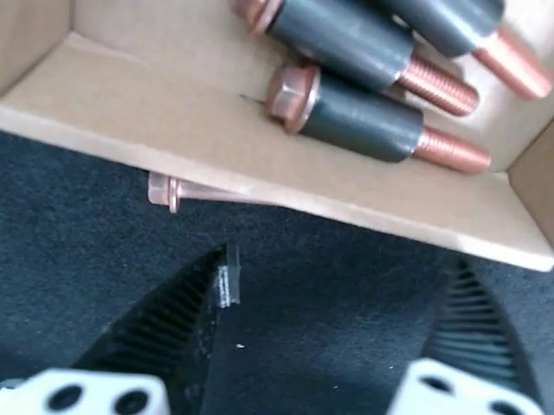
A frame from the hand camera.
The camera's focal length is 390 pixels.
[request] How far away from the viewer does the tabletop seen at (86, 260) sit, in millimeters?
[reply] 173 mm.
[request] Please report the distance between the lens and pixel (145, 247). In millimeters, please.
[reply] 166 mm.
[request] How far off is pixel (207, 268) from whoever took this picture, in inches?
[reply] 4.7 in.
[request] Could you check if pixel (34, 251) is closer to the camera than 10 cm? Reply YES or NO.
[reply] NO.
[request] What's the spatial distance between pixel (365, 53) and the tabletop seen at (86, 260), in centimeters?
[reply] 14.4 cm.
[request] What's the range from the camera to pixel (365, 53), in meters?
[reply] 0.098 m.
